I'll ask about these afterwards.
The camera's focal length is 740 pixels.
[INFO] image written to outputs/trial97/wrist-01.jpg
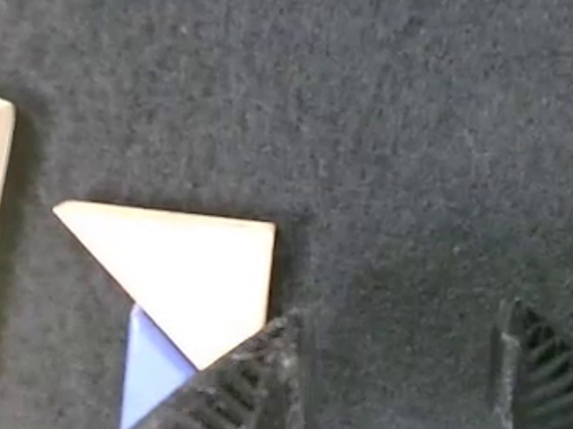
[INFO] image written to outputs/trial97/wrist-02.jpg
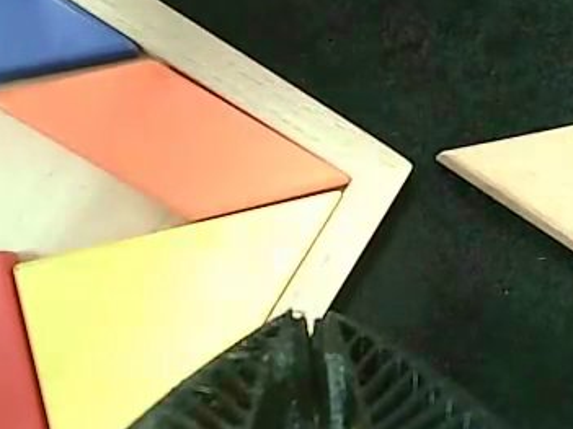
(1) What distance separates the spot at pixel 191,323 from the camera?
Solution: around 160 millimetres
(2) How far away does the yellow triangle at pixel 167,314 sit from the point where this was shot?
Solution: around 159 millimetres
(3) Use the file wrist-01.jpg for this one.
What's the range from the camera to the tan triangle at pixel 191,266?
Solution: around 125 millimetres
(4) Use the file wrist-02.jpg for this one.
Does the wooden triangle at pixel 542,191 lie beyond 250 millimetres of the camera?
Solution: no
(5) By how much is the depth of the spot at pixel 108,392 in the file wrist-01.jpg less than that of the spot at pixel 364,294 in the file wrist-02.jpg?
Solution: 28 millimetres
